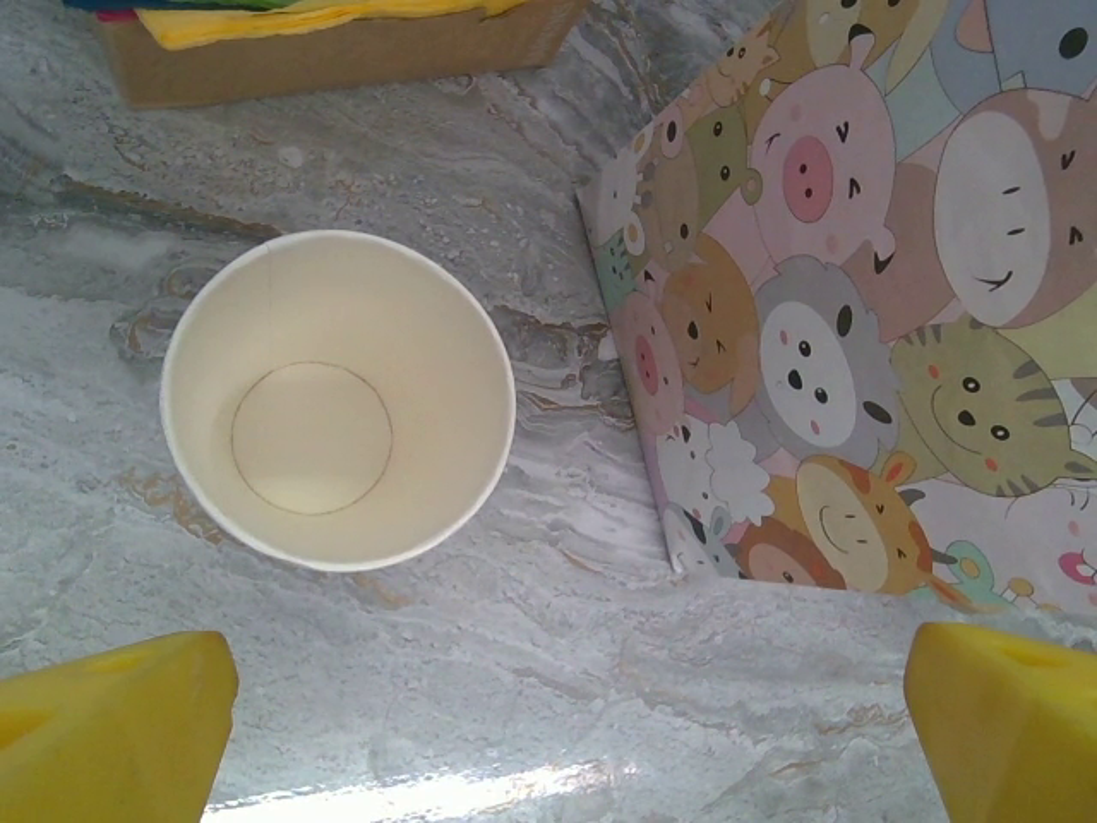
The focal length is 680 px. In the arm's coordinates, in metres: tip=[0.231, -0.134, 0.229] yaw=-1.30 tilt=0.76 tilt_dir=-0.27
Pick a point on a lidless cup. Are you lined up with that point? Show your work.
Lidless cup: at (336, 424)
Where the gripper would land, going straight down: (346, 581)
Gap right in the picture: about -0.011 m
Gap up in the picture: about 0.063 m
Picture right, in the arm's axes = (cos(yaw), sin(yaw)) = (cos(-1.30), sin(-1.30)) = (0.267, -0.964)
Picture up, in the arm's axes = (-sin(yaw), cos(yaw)) = (0.964, 0.267)
Move = gap right * picture right + gap up * picture up = -0.011 * (0.267, -0.964) + 0.063 * (0.964, 0.267) = (0.058, 0.027) m
Goal = tip + move = (0.231, -0.134) + (0.058, 0.027) = (0.289, -0.107) m
Length of the move = sqrt(0.058^2 + 0.027^2) = 0.064 m
Lined up (within 0.02 m)? 0.064 >= 0.02, so no
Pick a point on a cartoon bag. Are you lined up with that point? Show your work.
Cartoon bag: at (857, 342)
Where the gripper would land, going straight down: (346, 581)
Gap right in the picture: about 0.125 m
Gap up in the picture: about 0.075 m
Picture right, in the arm's axes = (cos(yaw), sin(yaw)) = (cos(-1.30), sin(-1.30)) = (0.267, -0.964)
Picture up, in the arm's axes = (-sin(yaw), cos(yaw)) = (0.964, 0.267)
Move = gap right * picture right + gap up * picture up = 0.125 * (0.267, -0.964) + 0.075 * (0.964, 0.267) = (0.106, -0.100) m
Goal = tip + move = (0.231, -0.134) + (0.106, -0.100) = (0.337, -0.234) m
Length of the move = sqrt(0.106^2 + (-0.100)^2) = 0.146 m
Lined up (within 0.02 m)? 0.146 >= 0.02, so no
